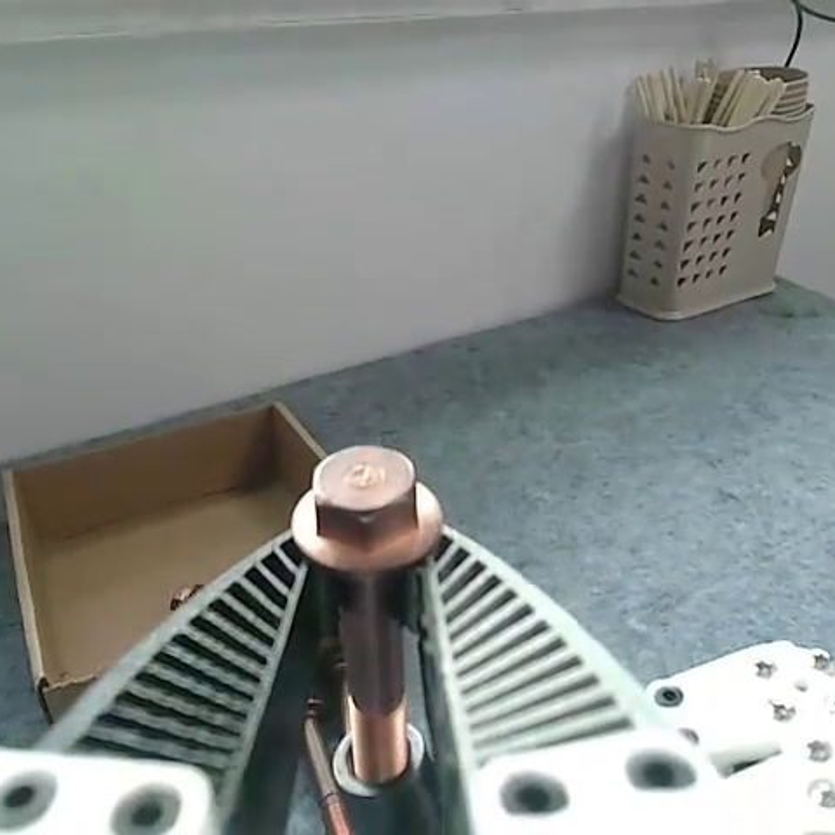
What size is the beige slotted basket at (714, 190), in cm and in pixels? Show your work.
Real size ≈ 15.2 cm
Edges: (705, 311), (723, 129)
Apparent size = √((723 − 705)² + (311 − 129)²) = 183 px
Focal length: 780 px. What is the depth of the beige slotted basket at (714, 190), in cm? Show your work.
Distance = focal length × real size ÷ apparent size = 780 × 15.2 ÷ 183 = 64.8 cm
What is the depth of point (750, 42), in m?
0.663
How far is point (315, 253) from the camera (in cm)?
54.5
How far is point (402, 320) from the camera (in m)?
0.609
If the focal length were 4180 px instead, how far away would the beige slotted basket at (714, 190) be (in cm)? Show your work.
Distance = focal length × real size ÷ apparent size = 4180 × 15.2 ÷ 183 = 347.2 cm
